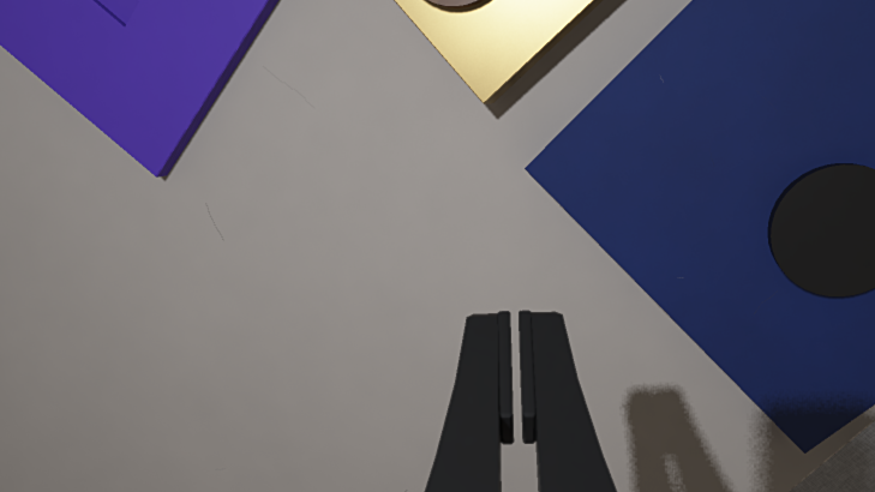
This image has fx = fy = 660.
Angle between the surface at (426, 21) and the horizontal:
0 degrees
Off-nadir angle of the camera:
20 degrees
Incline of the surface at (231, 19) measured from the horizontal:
0 degrees
